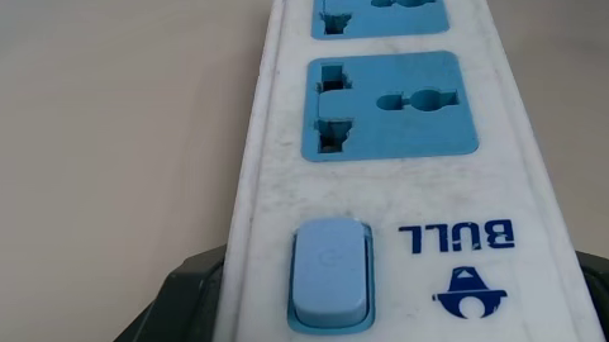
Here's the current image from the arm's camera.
If the image were cropped to keep only x >= width / 2, would the power strip be cut out?
Answer:
no
Pushed sideways the long way to the frame's border, which border does the power strip hit, left or right?
Answer:
left
